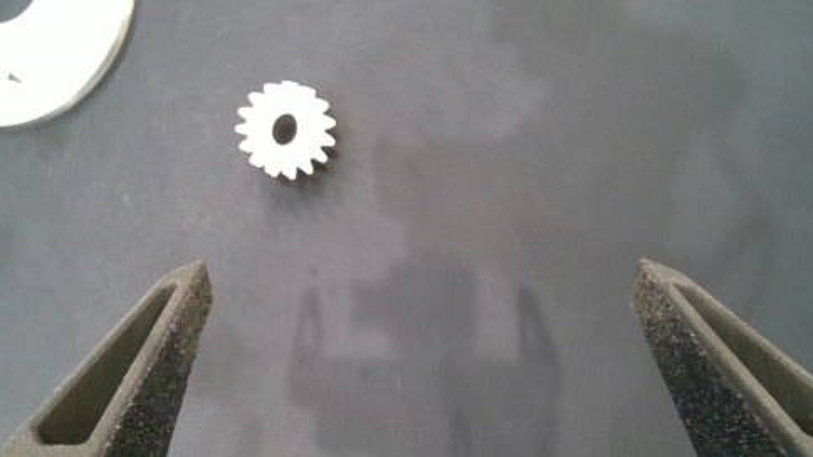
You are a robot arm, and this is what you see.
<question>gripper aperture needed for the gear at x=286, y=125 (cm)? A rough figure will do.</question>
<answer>4 centimeters</answer>
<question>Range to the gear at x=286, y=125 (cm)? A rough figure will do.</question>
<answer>25 centimeters</answer>
